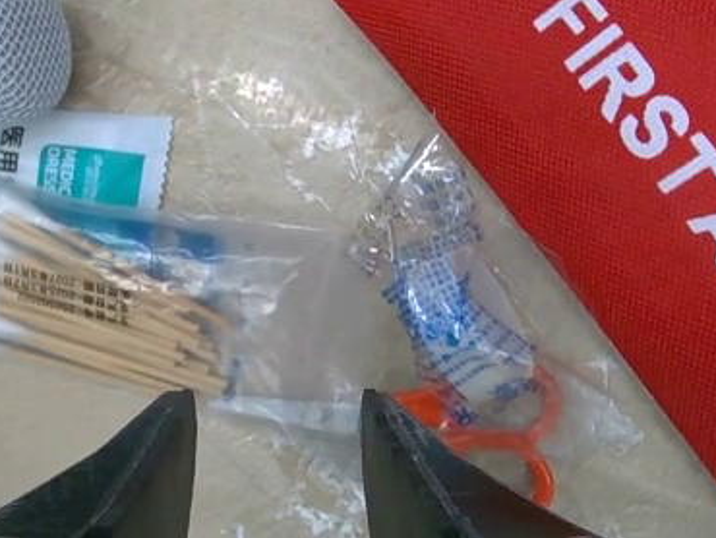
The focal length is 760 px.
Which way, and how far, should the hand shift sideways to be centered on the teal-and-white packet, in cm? Taken left-right from the claw, the teal-and-white packet is located 4.8 cm to the left.
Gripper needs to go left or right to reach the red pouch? The side of the gripper that the red pouch is on is the right.
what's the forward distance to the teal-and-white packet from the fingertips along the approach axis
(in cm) In the gripper's forward direction, the gap from the tips to the teal-and-white packet measures 8.8 cm.
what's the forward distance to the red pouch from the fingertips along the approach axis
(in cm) Counting only the direction the gripper points, the red pouch is ahead of the jaw tips by 6.1 cm.
